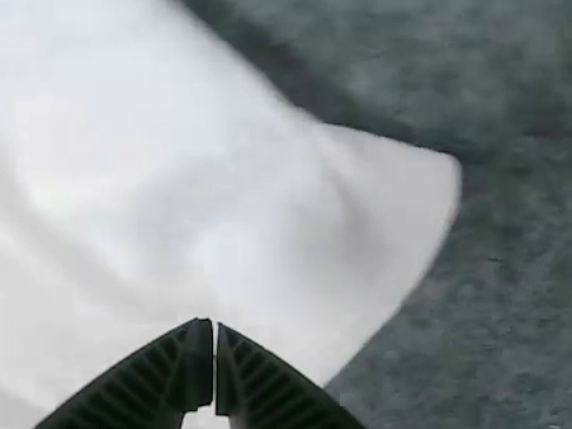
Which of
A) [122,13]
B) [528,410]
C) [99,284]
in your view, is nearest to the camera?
[122,13]

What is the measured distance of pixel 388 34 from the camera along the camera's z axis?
0.155 m

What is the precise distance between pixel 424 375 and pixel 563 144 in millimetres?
84

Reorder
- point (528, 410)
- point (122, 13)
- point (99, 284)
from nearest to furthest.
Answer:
point (122, 13) < point (99, 284) < point (528, 410)

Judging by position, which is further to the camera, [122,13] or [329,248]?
[329,248]

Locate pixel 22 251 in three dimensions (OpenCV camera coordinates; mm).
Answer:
(-79, 11, 167)

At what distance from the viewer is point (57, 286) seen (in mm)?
171

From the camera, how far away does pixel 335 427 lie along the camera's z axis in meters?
0.096

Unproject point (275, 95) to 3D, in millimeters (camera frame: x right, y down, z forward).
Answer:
(-3, -32, 157)

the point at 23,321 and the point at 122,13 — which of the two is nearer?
the point at 122,13

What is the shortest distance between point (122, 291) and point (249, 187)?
0.170 ft

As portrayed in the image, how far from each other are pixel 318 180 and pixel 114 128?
0.059 meters

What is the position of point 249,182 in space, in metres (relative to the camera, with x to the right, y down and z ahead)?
(-0.011, -0.009, 0.165)

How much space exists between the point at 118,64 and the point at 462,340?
13.5cm

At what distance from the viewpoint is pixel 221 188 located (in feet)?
0.540

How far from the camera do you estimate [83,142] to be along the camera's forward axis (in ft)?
0.515

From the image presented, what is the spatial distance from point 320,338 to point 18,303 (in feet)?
0.315

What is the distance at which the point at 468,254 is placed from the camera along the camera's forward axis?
0.583 feet

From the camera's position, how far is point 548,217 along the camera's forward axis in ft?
0.578

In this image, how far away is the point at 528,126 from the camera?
166mm

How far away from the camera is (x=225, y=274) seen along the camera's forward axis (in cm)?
17.5

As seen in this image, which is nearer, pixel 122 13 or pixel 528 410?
pixel 122 13
